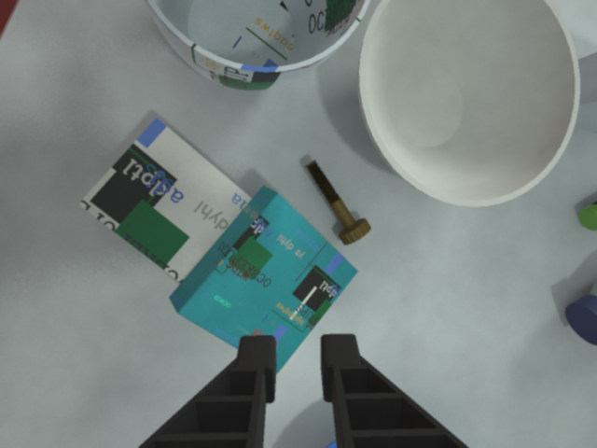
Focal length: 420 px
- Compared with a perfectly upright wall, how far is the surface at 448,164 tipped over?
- about 42 degrees
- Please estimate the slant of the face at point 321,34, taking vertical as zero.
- about 15 degrees
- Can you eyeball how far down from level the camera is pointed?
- about 78 degrees
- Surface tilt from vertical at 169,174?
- about 90 degrees
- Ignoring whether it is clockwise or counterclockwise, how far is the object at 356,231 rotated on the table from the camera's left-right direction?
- about 56 degrees
